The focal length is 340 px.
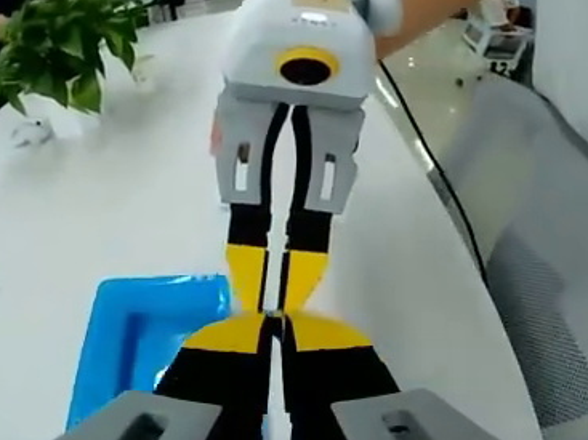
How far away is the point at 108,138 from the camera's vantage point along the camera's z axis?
1.854 ft

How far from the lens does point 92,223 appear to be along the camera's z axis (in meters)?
0.40

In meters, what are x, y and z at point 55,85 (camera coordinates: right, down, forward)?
(-0.400, -0.209, 0.428)

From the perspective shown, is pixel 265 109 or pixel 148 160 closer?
pixel 265 109

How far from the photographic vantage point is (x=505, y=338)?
0.26m

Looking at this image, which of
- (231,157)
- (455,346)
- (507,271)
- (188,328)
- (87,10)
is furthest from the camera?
(87,10)

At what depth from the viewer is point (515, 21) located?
1634 mm

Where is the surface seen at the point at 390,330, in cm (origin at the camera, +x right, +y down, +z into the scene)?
(8.6, 10.2, 28.6)

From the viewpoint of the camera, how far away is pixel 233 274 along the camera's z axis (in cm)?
17.3

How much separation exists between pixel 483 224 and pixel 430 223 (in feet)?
0.24

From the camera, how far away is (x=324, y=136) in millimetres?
184

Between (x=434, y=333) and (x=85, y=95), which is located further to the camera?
(x=85, y=95)

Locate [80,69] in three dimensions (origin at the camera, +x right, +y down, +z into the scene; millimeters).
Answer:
(-373, -249, 460)

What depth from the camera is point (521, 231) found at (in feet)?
1.05

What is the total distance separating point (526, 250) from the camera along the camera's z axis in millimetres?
313

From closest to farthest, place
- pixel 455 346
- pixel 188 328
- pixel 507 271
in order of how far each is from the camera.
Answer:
pixel 455 346
pixel 188 328
pixel 507 271

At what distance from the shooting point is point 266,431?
0.23 m

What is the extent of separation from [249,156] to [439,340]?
0.762 ft

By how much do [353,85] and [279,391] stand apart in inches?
9.23

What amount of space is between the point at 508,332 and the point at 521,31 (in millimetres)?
2312

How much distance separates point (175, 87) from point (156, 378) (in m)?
0.67

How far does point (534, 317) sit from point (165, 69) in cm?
98.4

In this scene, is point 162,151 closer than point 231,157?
No
